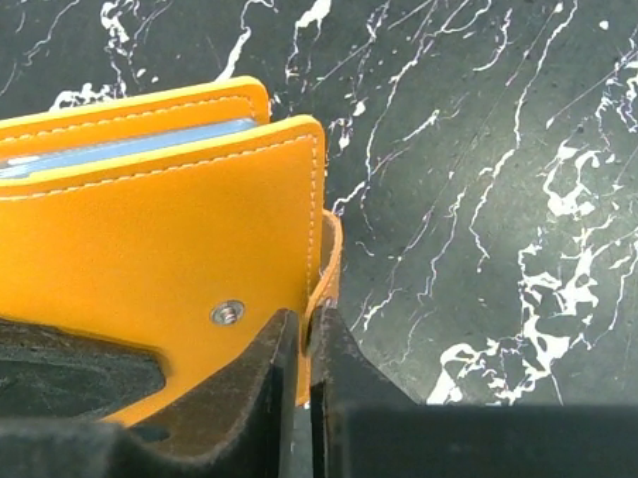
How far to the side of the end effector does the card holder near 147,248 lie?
1.2 in left

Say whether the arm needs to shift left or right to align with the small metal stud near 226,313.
left

